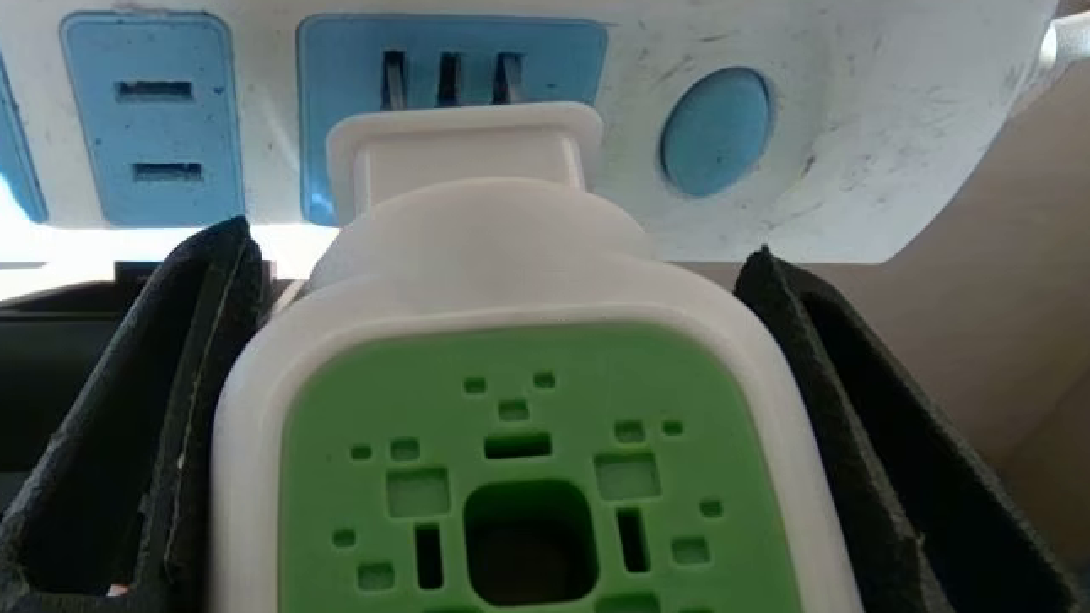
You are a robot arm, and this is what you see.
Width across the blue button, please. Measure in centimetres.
Roughly 2.1 cm
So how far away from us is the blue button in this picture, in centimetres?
Roughly 17.0 cm
